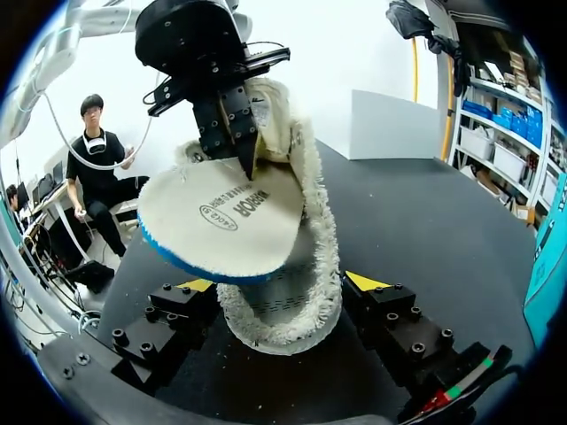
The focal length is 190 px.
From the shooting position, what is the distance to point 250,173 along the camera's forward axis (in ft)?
0.451

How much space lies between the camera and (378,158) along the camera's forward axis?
14.02 inches

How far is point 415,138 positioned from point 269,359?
484mm

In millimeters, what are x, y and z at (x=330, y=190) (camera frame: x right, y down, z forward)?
(62, -27, 247)

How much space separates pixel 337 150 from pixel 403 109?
0.183 meters

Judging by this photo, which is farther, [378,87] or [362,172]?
[378,87]

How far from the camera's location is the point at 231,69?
0.371 feet

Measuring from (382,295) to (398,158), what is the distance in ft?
1.313

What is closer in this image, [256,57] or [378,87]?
[256,57]

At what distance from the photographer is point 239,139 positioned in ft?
0.435

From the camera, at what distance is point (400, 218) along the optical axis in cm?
18.9

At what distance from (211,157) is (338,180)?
0.634ft

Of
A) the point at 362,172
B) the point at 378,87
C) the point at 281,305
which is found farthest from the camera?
the point at 378,87

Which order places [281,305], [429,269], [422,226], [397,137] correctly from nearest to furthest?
1. [281,305]
2. [429,269]
3. [422,226]
4. [397,137]

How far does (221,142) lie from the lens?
13.9 cm

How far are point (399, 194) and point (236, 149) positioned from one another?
22.6cm

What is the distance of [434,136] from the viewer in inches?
13.63

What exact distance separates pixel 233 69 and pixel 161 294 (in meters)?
0.159

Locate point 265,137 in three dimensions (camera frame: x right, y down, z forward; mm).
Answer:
(-15, -55, 134)

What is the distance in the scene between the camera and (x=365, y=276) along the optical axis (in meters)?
0.132

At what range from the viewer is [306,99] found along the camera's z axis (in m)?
1.252

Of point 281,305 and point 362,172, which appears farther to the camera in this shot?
point 362,172

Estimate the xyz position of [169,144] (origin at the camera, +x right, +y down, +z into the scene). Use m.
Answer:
(-0.953, -0.546, 1.276)
